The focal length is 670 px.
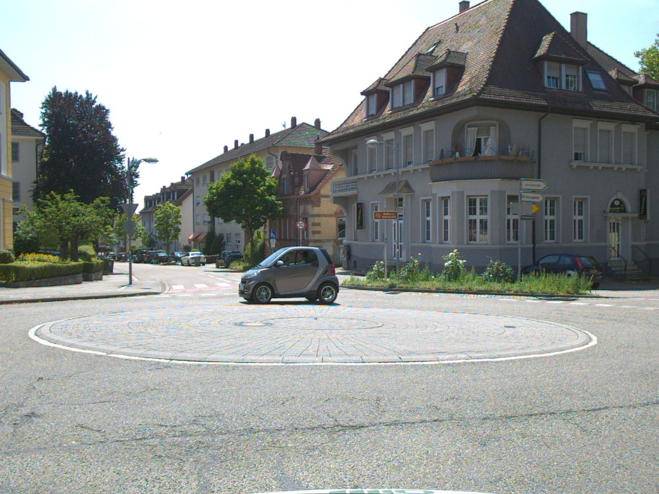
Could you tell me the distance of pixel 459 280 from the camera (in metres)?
24.2

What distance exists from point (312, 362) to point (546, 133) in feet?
92.3

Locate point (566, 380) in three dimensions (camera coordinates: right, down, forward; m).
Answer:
(2.65, 1.42, 7.37)

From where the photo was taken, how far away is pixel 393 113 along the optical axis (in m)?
38.2

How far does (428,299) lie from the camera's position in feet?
67.9

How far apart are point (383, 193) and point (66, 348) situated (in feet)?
96.7

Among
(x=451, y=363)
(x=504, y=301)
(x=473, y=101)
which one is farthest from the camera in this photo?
(x=473, y=101)

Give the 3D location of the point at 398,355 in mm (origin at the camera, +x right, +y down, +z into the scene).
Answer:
(876, 1321, 8502)

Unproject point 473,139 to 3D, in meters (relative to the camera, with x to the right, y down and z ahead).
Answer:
(7.19, -5.11, 32.98)

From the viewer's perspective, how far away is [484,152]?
33.2m

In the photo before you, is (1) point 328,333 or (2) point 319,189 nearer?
(1) point 328,333

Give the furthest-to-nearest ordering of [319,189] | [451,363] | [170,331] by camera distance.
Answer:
[319,189]
[170,331]
[451,363]

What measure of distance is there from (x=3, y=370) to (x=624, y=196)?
34.2m

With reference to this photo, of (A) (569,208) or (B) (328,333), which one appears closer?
(B) (328,333)

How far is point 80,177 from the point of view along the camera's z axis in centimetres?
5273

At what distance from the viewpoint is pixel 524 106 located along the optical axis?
104 feet

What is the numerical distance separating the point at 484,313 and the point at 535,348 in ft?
22.2

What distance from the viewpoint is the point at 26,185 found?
52.9 m

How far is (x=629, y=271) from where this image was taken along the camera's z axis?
3484 cm

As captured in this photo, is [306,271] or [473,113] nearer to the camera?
[306,271]

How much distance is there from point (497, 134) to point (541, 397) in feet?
90.9

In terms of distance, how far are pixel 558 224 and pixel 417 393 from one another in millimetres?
29264

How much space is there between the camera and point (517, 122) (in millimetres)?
32252
